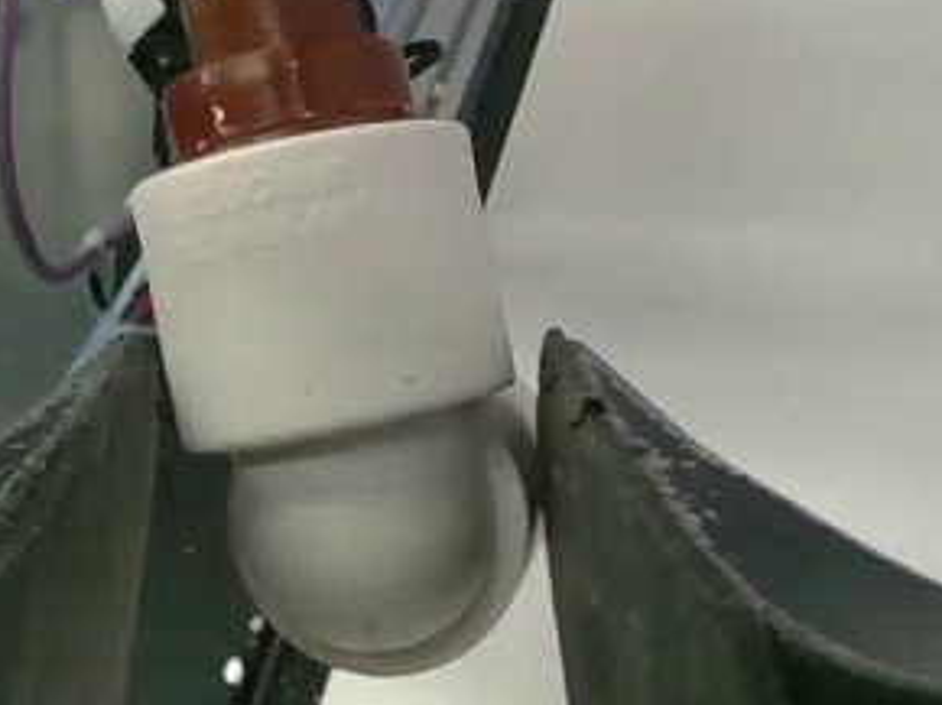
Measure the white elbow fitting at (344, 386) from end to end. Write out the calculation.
Actual span: about 5.7 cm
Edges: (293, 136), (403, 671)
Apparent span = sqrt((403 - 293)^2 + (671 - 136)^2) = 546 px
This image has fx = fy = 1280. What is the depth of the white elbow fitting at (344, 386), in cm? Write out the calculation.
Depth = focal length * actual span / apparent span = 1280 * 5.7 / 546 = 13.4 cm
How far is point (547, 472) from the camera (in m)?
0.13
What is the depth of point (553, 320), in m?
0.52
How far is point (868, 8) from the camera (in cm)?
63.3
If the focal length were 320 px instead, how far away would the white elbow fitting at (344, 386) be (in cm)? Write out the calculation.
Depth = focal length * actual span / apparent span = 320 * 5.7 / 546 = 3.3 cm
